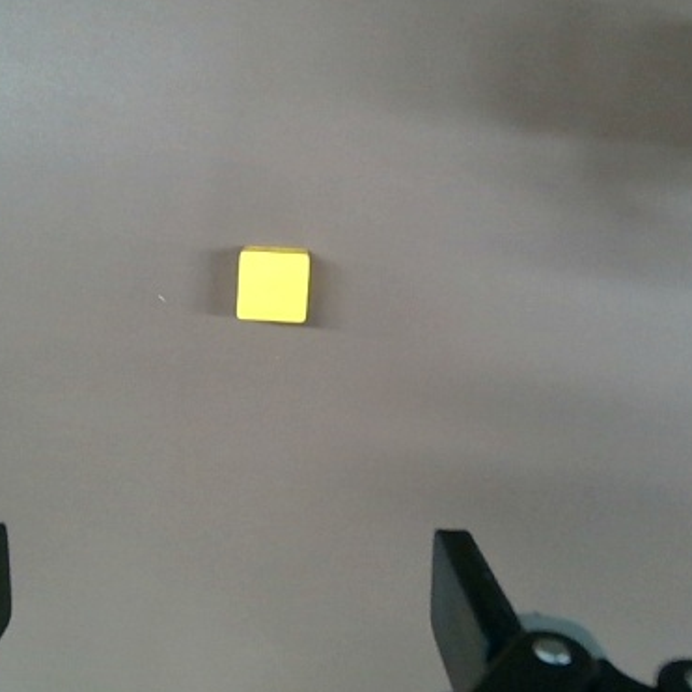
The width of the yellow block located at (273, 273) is 4.9 cm.
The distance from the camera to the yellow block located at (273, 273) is 51.3 cm.
